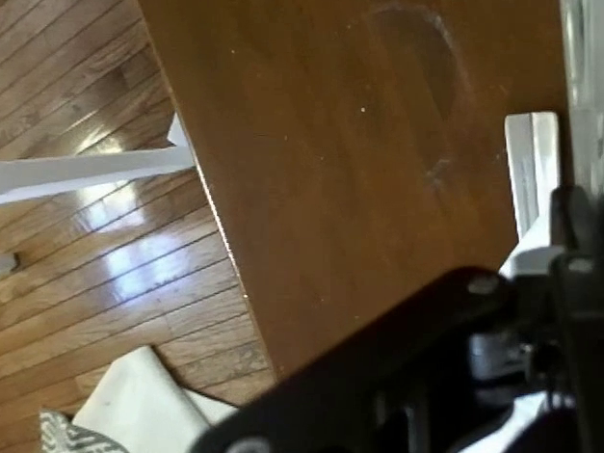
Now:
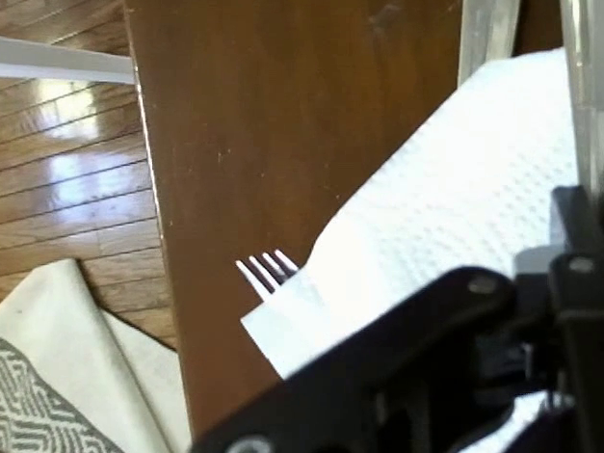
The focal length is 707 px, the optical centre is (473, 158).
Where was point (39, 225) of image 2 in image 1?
[110, 319]
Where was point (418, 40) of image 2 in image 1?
[474, 187]
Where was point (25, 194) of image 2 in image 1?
[91, 292]
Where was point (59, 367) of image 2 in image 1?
[154, 450]
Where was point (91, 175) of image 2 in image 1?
[149, 264]
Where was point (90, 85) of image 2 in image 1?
[131, 181]
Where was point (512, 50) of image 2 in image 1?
hidden
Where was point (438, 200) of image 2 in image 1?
hidden
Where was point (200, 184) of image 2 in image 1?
[302, 330]
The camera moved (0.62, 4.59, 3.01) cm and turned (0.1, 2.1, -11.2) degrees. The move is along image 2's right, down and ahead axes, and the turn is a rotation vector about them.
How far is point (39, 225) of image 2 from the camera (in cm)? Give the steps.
In image 1: (110, 319)
Lens distortion: small
With the camera's turn undone = (110, 319) rotated by (-0.1, -2.1, 11.2) degrees = (51, 246)
Parallax in y = 246 − 225 = 21 px
Pixels from centre = 246 − 158 = 88 px
Depth = (focal length × move down − pixels from centre × move ahead) ÷ parallax = (707 × 4.59 − 88 × 3.01) ÷ 21 = (3245.13 − 264.88) ÷ 21 = 2980.25 ÷ 21 = 141.9 cm
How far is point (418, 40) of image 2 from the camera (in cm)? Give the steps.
In image 1: (474, 187)
Lens distortion: small
With the camera's turn undone = (474, 187) rotated by (-0.1, -2.1, 11.2) degrees = (442, 185)
Parallax in y = 185 − 40 = 145 px
Pixels from centre = 185 − 158 = 27 px
Depth = (focal length × move down − pixels from centre × move ahead) ÷ parallax = (707 × 4.59 − 27 × 3.01) ÷ 145 = (3245.13 − 81.27) ÷ 145 = 3163.86 ÷ 145 = 21.8 cm
